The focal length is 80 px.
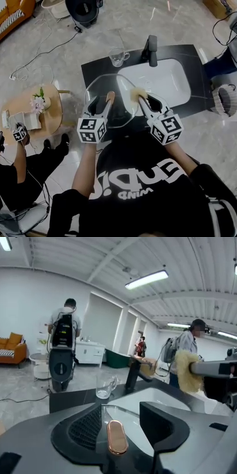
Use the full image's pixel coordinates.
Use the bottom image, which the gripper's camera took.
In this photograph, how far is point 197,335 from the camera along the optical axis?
949mm

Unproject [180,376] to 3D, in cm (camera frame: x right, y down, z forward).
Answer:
(11.6, 3.9, 13.5)

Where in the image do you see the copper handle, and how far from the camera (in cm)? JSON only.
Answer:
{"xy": [118, 437], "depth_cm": 11.8}

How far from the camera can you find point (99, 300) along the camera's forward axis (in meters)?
2.798

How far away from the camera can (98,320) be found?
2998 mm

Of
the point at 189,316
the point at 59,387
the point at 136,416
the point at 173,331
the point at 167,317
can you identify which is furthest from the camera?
the point at 173,331

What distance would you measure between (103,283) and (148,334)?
3.510 meters

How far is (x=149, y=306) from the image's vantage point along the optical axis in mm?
3331

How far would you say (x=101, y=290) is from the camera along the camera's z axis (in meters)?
2.666

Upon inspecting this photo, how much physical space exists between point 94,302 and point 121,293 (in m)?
1.079

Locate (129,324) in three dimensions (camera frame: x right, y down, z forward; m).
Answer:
(0.534, -1.492, 3.971)

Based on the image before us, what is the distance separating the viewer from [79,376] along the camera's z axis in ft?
6.240

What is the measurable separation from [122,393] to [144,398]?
0.122 meters

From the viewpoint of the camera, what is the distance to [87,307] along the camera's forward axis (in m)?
2.616

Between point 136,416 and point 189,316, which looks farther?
point 189,316

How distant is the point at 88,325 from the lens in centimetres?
282.1

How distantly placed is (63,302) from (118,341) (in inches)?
100.72

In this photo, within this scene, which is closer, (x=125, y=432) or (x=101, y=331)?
(x=125, y=432)
